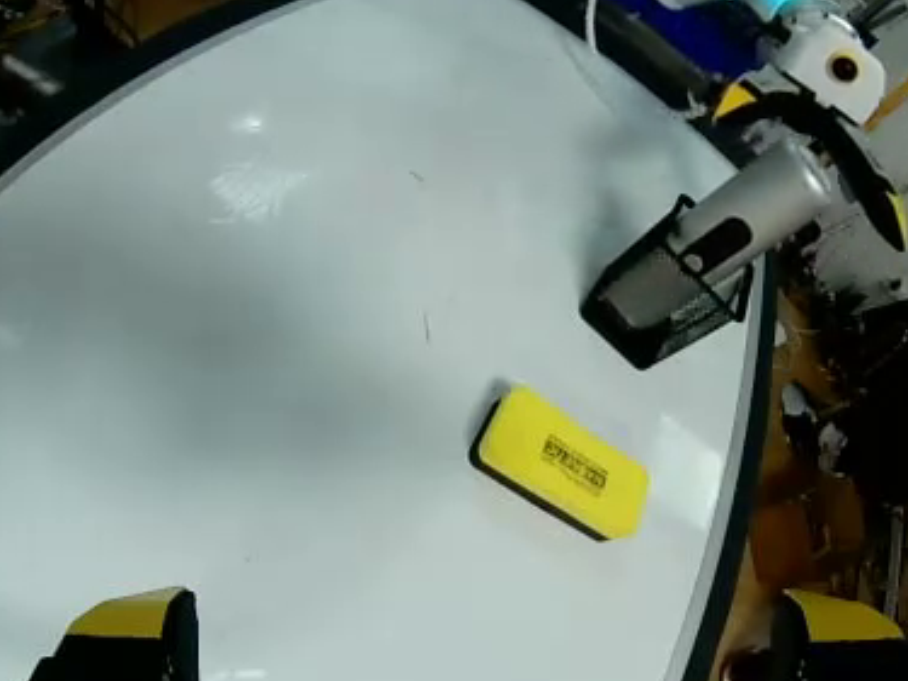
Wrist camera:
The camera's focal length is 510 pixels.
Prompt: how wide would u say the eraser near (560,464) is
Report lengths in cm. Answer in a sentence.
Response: The real width of the eraser near (560,464) is roughly 5.4 cm.

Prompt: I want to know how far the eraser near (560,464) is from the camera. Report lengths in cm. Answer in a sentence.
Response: Measured from the camera, the eraser near (560,464) is 28.8 cm away.

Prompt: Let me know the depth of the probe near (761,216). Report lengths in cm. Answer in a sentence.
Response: Seen from the camera, the probe near (761,216) lies at a depth of 25.9 cm.

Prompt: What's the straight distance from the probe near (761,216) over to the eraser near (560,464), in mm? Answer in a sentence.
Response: The actual distance between the probe near (761,216) and the eraser near (560,464) is close to 190 mm.

